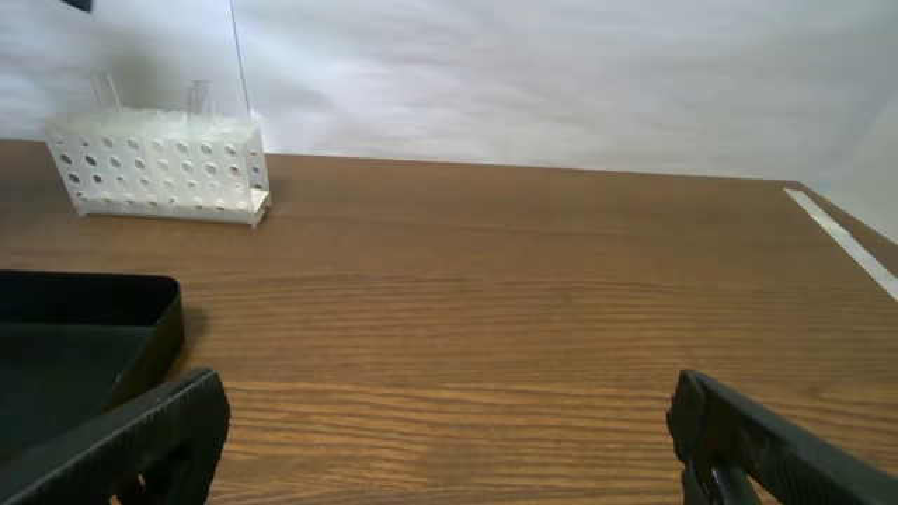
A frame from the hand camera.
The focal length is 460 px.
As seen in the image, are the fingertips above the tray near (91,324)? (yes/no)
no
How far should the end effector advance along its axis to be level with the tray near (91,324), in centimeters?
~19.3 centimeters
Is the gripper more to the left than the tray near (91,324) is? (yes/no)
no
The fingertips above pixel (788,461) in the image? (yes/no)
yes
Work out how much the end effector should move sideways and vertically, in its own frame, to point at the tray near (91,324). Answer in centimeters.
left by 26.4 centimeters, then down by 12.8 centimeters
